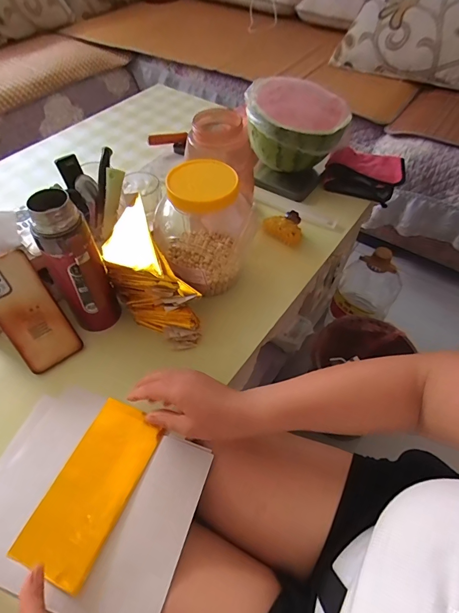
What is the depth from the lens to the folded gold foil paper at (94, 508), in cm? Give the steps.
Opposite edges: (143, 412), (43, 571)
Physical size across the view ≈ 21.8 cm
Apparent size = √((143 - 43)² + (571 - 412)²) = 188 px
Focal length ≈ 360 px
Distance = focal length · physical size / apparent size = 360 · 21.8 / 188 = 41.7 cm
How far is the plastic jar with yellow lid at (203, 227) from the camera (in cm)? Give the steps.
Opposite edges: (204, 159), (204, 296)
Physical size across the view ≈ 20.6 cm
Apparent size = 296 - 159 = 137 px
Distance = focal length · physical size / apparent size = 360 · 20.6 / 137 = 54.1 cm
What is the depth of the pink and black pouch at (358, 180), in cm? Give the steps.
Opposite edges: (326, 163), (401, 185)
Physical size across the view ≈ 16.6 cm
Apparent size = √((401 - 326)² + (185 - 163)²) = 78 px
Distance = focal length · physical size / apparent size = 360 · 16.6 / 78 = 76.6 cm
